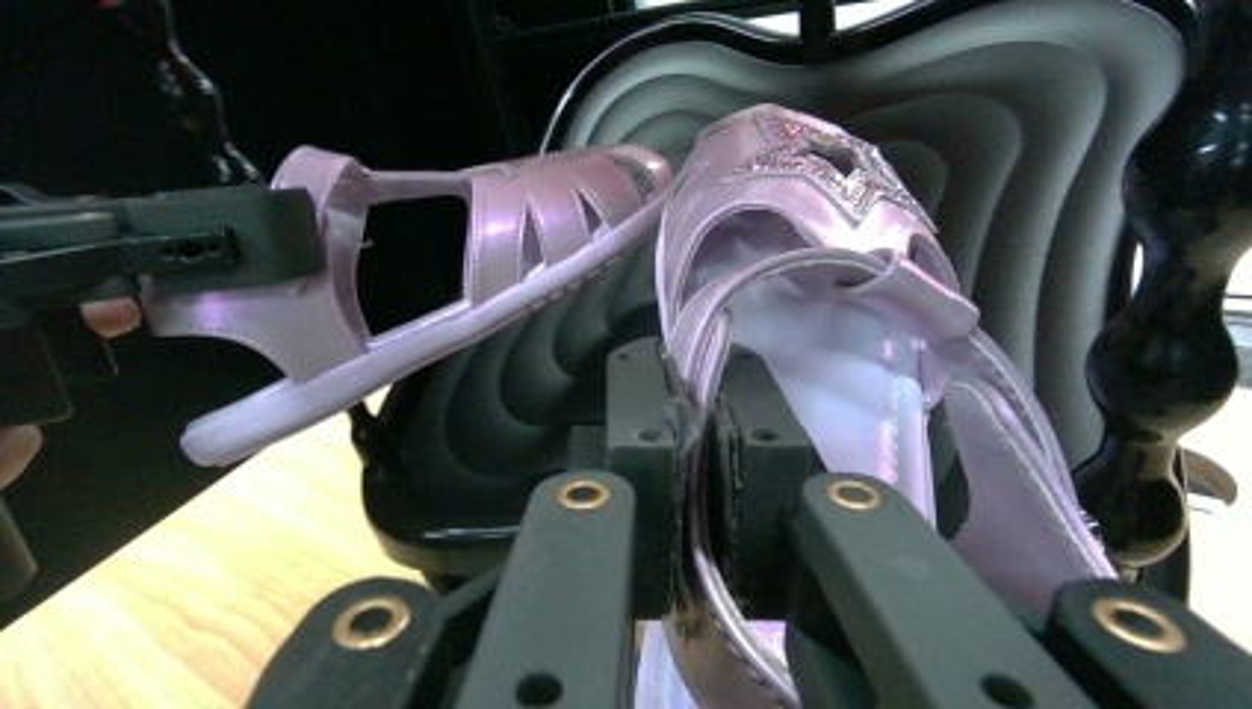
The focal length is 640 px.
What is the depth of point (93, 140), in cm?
78.6
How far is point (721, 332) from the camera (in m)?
0.123
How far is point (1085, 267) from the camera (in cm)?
19.4
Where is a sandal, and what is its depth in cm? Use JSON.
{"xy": [568, 205], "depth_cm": 19.3}
